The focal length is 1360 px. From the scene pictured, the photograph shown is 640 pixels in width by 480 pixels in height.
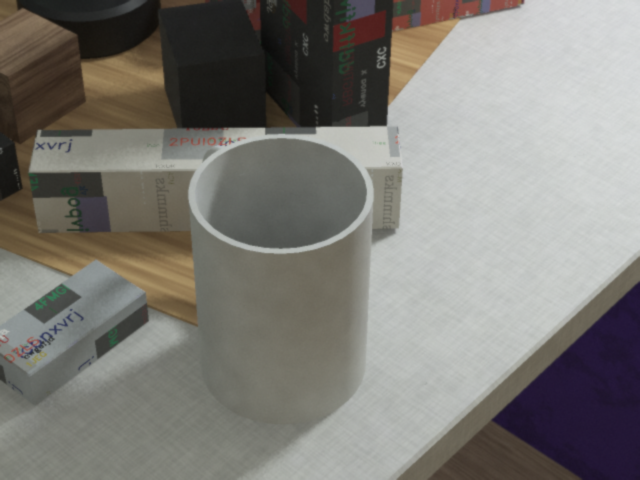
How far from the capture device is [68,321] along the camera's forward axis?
0.675m

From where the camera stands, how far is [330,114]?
776 millimetres

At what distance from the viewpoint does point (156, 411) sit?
662 millimetres

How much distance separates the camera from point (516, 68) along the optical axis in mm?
880

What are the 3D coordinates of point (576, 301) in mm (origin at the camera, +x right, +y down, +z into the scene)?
(136, 32, 721)

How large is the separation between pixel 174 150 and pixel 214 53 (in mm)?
75

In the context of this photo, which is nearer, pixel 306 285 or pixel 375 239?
pixel 306 285

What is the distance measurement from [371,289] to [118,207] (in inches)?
5.71

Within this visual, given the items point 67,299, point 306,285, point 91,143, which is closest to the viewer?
point 306,285

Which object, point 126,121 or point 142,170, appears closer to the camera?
point 142,170

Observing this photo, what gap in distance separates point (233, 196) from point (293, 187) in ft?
0.098

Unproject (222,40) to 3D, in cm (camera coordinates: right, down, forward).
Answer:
(-5.7, -11.6, 79.1)

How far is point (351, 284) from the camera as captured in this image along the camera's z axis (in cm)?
61.5

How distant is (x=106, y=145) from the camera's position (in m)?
0.742

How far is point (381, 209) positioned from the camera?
2.458 ft

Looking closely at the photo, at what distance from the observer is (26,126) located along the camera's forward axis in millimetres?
811

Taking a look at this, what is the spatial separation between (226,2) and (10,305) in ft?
0.762
